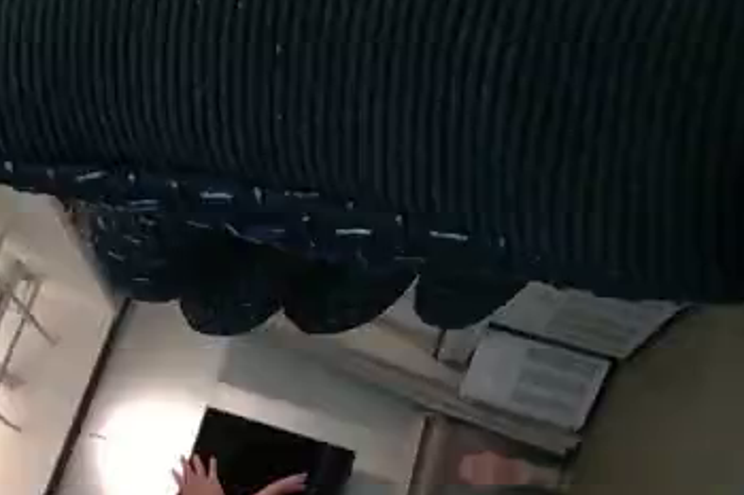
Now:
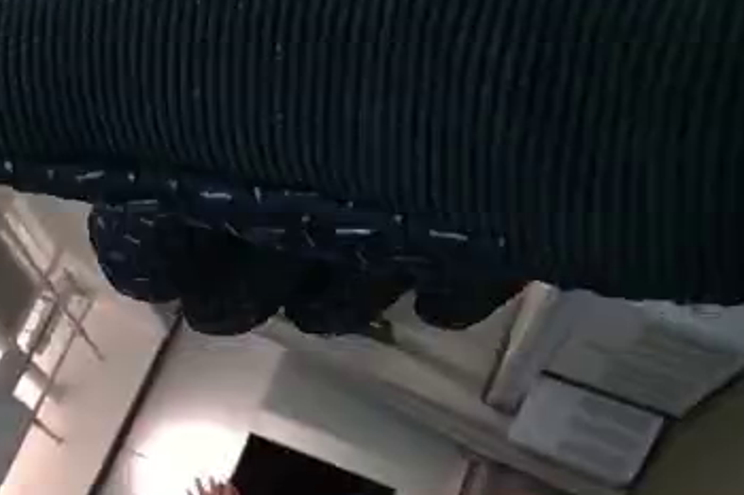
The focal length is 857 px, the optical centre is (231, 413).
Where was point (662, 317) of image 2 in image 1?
hidden
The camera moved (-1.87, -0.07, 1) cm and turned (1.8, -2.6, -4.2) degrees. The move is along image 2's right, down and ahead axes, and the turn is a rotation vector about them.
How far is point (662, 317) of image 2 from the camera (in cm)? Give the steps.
In image 1: hidden, so can't triangulate
Depth ~ 289.9 cm
